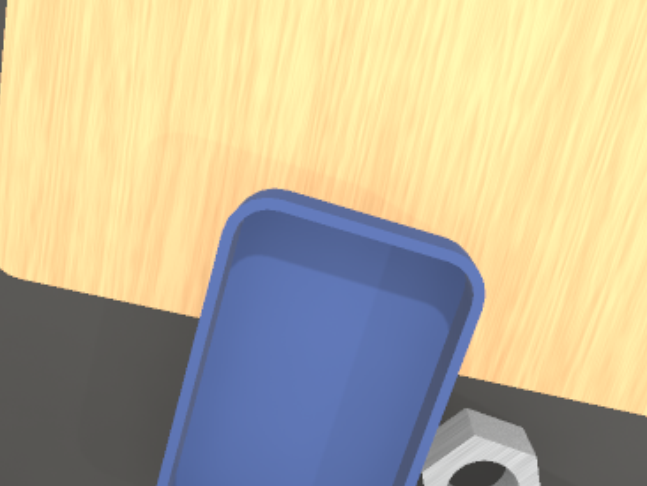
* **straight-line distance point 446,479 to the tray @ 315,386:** 5.5 cm.
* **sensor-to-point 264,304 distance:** 23.5 cm.
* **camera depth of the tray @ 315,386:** 24.0 cm.
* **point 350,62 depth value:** 21.8 cm.
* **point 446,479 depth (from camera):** 22.7 cm.
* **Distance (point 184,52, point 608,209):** 14.6 cm.
